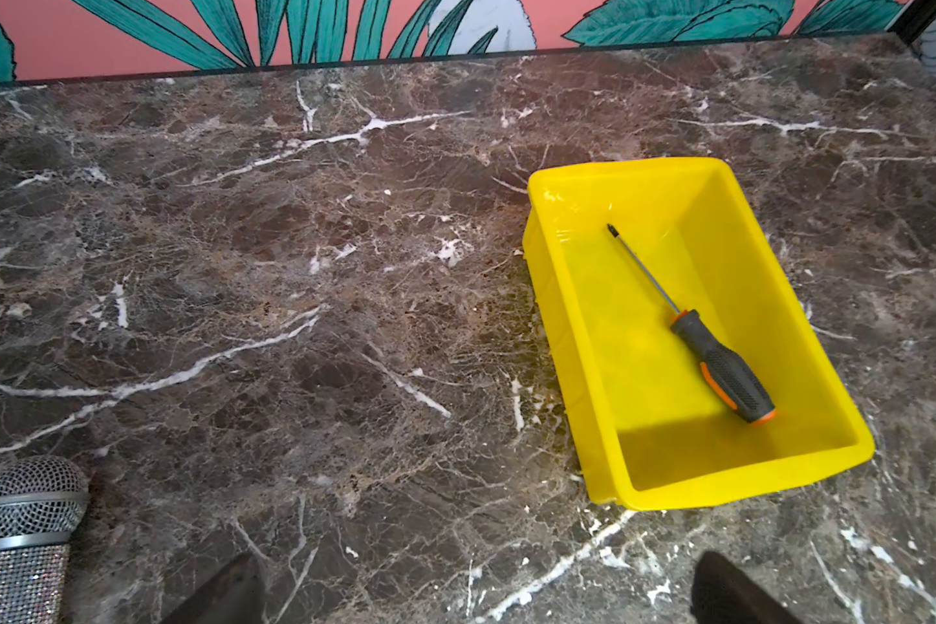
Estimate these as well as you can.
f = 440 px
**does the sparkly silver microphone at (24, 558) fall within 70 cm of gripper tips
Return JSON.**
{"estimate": true}

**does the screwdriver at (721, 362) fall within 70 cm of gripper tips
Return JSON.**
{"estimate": true}

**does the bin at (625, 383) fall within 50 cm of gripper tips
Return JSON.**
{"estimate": true}

